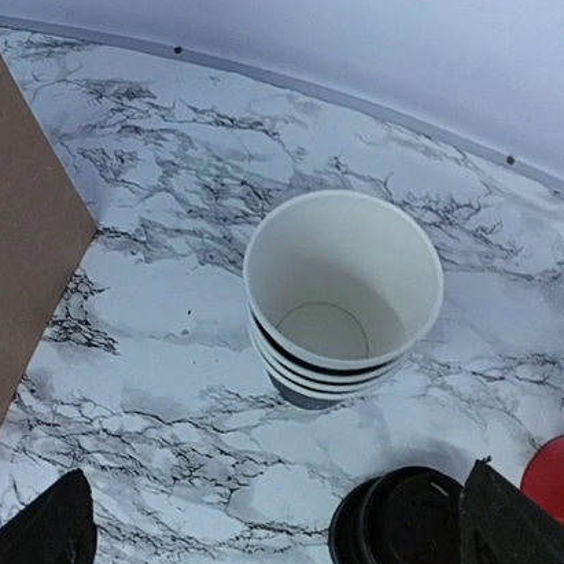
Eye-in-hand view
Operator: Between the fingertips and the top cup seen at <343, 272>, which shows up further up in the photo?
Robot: The top cup seen at <343, 272>.
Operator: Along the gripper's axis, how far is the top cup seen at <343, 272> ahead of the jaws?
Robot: 181 mm.
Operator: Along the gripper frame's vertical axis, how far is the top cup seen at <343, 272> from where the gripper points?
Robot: Down by 38 mm.
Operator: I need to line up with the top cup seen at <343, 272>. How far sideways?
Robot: Right by 41 mm.
